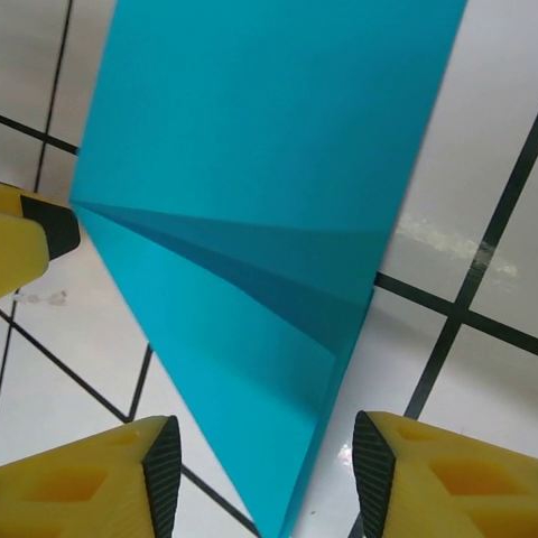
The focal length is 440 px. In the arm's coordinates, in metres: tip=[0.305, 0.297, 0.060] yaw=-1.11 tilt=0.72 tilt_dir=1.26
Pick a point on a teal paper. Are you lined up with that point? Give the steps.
Teal paper: pixel (253, 131)
Spot straight below the gripper: (353, 387)
Error right in the image ≈ -0.031 m
Error up in the image ≈ 0.084 m
Image right, in the arm's axes = (cos(yaw), sin(yaw)) = (cos(-1.11), sin(-1.11)) = (0.445, -0.896)
Image up, in the arm's axes = (-sin(yaw), cos(yaw)) = (0.896, 0.445)
Move = error right · image right + error up · image up = -0.031 · (0.445, -0.896) + 0.084 · (0.896, 0.445) = (0.061, 0.065) m
New position = tip + move = (0.305, 0.297) + (0.061, 0.065) = (0.366, 0.362) m
Length of the move = √(0.061² + 0.065²) = 0.089 m
Lined up (within 0.02 m)? 0.089 ≥ 0.02, so no
